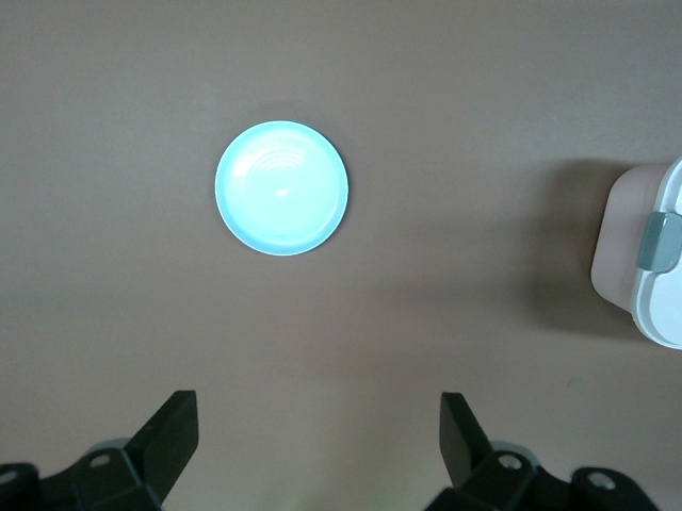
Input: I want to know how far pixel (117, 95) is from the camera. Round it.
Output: about 57 cm
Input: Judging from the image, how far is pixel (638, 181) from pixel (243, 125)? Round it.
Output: about 52 cm
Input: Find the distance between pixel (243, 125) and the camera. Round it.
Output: about 58 cm
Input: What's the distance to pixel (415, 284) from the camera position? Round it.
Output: about 61 cm
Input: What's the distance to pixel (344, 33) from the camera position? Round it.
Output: about 55 cm
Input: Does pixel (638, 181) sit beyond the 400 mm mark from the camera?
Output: yes
